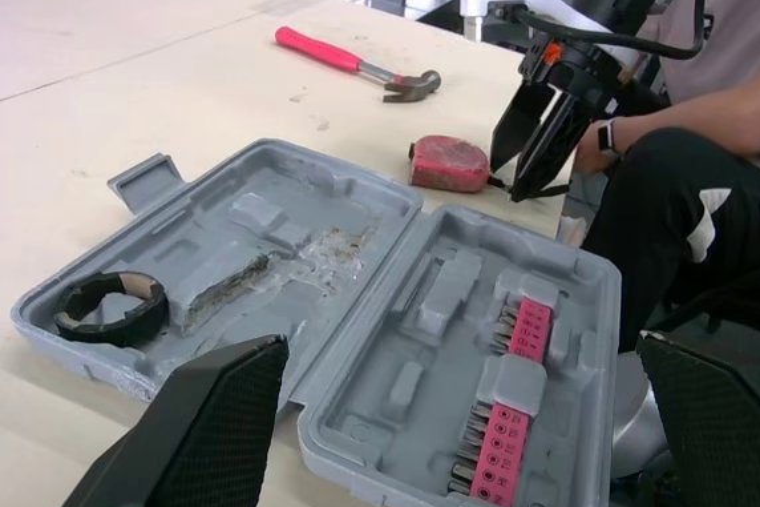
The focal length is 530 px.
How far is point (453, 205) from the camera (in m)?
0.331
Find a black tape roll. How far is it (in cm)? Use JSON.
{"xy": [142, 321], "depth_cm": 22.2}
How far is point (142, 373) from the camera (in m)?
0.213
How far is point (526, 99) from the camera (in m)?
0.382
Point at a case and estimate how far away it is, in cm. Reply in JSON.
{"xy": [290, 241], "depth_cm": 28.9}
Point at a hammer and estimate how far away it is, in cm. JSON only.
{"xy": [408, 88], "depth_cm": 49.3}
